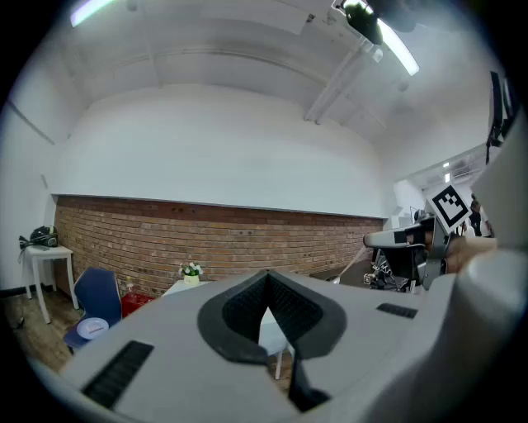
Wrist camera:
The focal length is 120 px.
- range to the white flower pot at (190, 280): 82.3 cm
